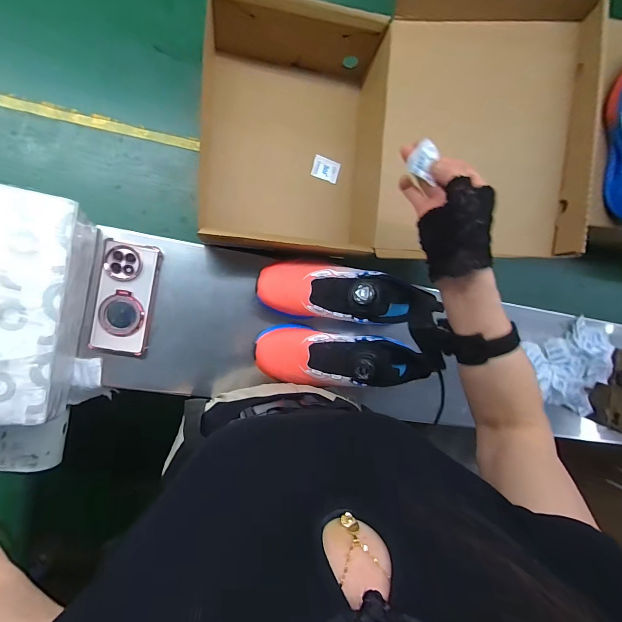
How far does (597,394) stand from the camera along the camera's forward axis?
2.293 ft

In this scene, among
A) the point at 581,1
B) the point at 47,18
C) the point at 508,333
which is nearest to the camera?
the point at 508,333

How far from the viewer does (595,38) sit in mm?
458

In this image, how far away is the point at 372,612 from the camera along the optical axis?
0.155m

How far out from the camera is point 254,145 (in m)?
0.579

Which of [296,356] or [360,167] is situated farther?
[360,167]

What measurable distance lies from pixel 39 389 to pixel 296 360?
330mm

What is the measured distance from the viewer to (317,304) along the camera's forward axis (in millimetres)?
499

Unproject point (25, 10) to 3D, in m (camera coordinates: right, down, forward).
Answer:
(-0.429, -0.447, 0.530)

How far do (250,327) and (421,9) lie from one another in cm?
50.5

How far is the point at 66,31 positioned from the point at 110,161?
20.6 centimetres

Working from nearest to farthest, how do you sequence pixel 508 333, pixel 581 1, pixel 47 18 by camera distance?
pixel 508 333 < pixel 581 1 < pixel 47 18

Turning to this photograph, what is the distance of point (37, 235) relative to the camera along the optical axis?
1.377ft

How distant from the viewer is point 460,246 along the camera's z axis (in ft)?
1.093

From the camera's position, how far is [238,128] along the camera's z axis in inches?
22.31

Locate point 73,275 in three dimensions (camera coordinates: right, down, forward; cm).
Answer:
(-31.7, -4.6, 45.7)

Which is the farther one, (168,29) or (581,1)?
(168,29)

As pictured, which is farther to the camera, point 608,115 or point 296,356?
point 608,115

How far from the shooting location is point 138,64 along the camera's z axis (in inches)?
22.21

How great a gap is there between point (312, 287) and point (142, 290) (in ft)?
0.825

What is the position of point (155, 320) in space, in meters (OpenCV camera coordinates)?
(-0.237, 0.016, 0.521)

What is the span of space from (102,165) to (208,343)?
1.044 feet

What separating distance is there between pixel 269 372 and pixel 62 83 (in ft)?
1.822
